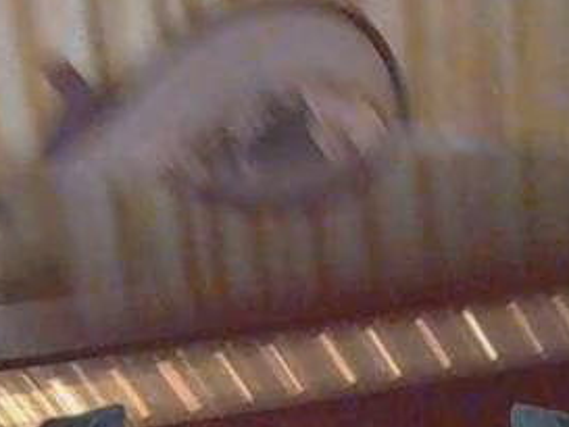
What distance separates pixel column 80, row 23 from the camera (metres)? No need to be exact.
2.34 m
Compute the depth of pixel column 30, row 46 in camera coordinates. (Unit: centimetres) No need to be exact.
234 cm
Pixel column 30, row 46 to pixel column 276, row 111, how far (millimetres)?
993 mm
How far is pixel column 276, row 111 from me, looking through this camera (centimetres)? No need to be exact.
170 cm
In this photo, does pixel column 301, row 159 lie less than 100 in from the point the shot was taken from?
yes
